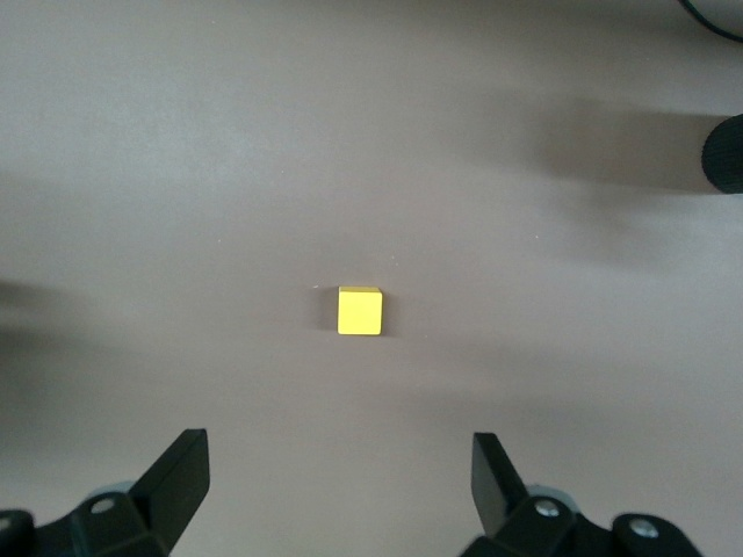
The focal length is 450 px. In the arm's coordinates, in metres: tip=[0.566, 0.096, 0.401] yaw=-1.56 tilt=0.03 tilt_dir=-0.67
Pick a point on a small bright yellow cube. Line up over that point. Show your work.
Small bright yellow cube: at (360, 302)
Where the gripper would land: (356, 303)
Offset right in the picture ~ 0.005 m
Offset up in the picture ~ 0.001 m
Picture right, in the arm's axes = (cos(yaw), sin(yaw)) = (cos(-1.56), sin(-1.56)) = (0.011, -1.000)
Picture up, in the arm's axes = (-sin(yaw), cos(yaw)) = (1.000, 0.011)
Move = offset right * picture right + offset up * picture up = 0.005 * (0.011, -1.000) + 0.001 * (1.000, 0.011) = (0.001, -0.005) m
Goal = tip + move = (0.566, 0.096) + (0.001, -0.005) = (0.567, 0.091) m
Length of the move = sqrt(0.001**2 + (-0.005)**2) = 0.005 m
Lined up before the move (within 0.02 m)? 0.005 < 0.02, so yes
